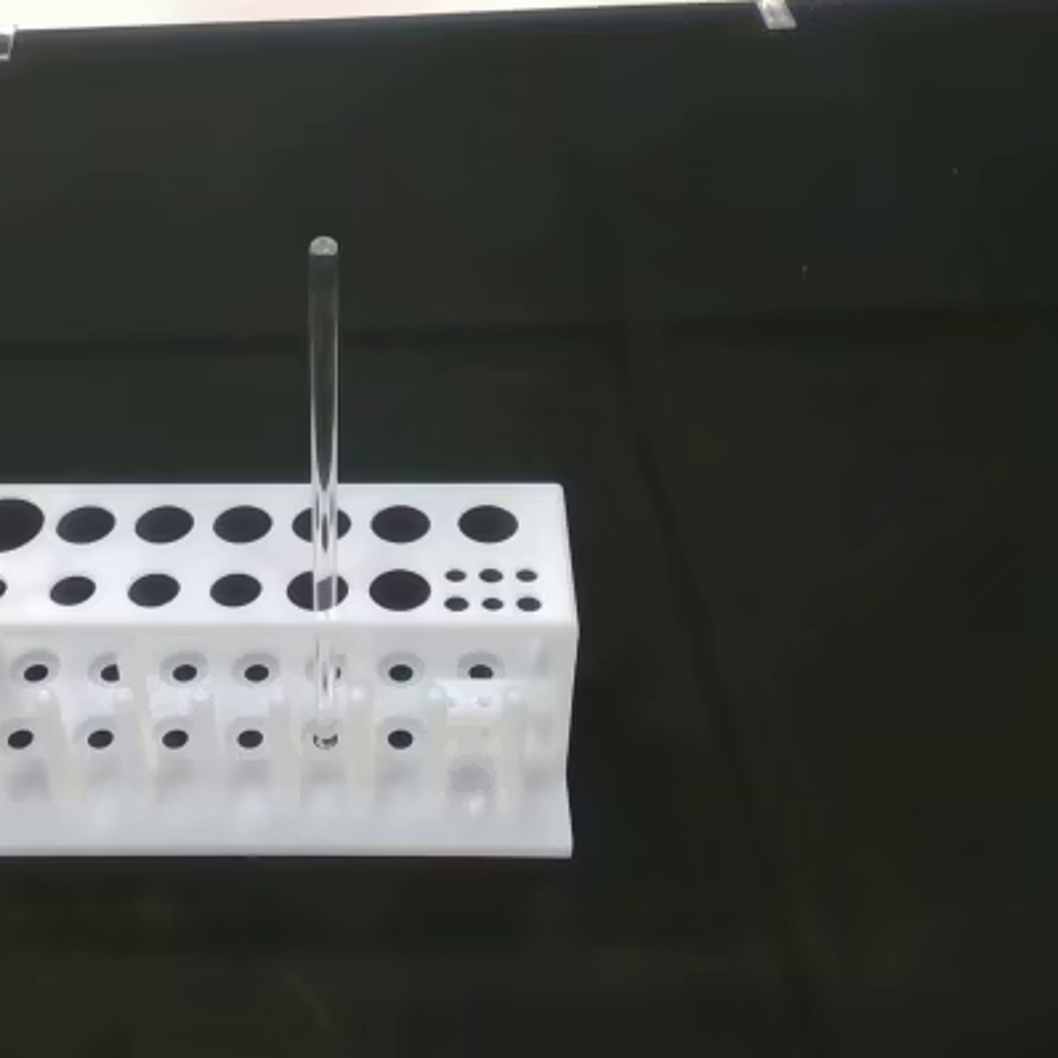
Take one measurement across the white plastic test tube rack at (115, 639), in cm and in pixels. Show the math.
True size ≈ 13.1 cm
Opposite edges: (243, 487), (243, 851)
Size in pixels = 851 − 487 = 364 px
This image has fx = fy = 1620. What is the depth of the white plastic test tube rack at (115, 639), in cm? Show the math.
Distance = focal length × true size / size in pixels = 1620 × 13.1 / 364 = 58.3 cm
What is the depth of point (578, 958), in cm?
55.2
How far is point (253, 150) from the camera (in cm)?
95.1
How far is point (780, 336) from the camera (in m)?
0.81
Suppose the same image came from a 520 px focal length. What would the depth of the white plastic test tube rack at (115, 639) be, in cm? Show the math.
Distance = focal length × true size / size in pixels = 520 × 13.1 / 364 = 18.7 cm
